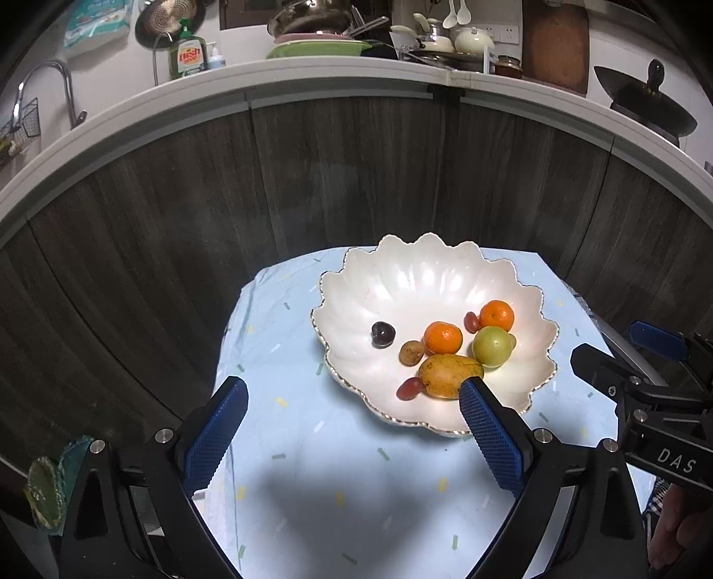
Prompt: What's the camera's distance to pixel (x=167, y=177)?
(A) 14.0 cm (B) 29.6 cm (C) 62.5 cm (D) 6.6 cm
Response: (B)

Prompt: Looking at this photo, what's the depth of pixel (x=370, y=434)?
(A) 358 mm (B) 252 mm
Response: (B)

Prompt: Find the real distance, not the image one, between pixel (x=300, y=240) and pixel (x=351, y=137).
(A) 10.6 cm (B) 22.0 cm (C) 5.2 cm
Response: (B)

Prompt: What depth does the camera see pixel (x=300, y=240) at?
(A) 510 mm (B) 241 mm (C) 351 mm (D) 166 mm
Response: (A)

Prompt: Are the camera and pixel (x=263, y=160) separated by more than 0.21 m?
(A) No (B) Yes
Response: (B)

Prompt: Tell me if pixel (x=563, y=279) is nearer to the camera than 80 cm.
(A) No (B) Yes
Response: (B)

